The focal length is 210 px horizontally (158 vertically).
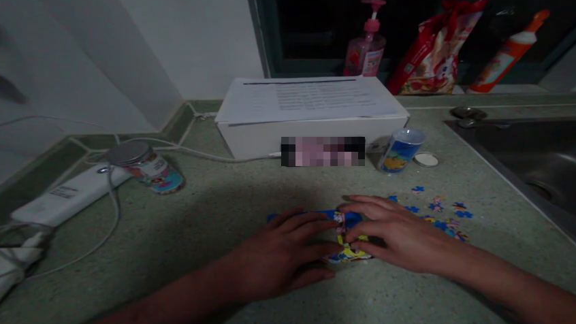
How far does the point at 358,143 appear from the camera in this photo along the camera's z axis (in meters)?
0.42

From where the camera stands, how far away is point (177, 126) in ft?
1.78

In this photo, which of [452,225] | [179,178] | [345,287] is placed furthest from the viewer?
[179,178]

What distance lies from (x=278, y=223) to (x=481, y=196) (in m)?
0.37

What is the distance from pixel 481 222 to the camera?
11.87 inches

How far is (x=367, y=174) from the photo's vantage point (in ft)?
1.34

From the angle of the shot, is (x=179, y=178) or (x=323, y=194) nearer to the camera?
(x=323, y=194)

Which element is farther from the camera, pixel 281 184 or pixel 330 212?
pixel 281 184

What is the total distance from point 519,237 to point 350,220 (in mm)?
268

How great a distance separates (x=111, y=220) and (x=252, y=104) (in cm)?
34.3

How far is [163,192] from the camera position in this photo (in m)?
0.41

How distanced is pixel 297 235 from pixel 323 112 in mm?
272

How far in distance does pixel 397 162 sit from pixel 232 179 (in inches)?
12.52

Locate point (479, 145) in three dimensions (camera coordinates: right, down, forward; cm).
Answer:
(47.0, -5.3, 45.2)

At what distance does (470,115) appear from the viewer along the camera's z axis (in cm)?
48.3

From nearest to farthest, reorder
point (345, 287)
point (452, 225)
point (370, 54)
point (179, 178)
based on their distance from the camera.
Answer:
point (345, 287), point (452, 225), point (179, 178), point (370, 54)

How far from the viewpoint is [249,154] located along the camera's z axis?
0.44m

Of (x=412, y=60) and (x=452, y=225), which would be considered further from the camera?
(x=412, y=60)

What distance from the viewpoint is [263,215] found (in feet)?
1.18

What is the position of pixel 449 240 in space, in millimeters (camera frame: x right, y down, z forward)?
(186, 121, 217)

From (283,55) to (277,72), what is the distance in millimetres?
62

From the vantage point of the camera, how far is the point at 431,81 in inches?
19.39

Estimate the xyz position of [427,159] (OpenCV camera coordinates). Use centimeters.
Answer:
(30.0, -0.6, 41.4)
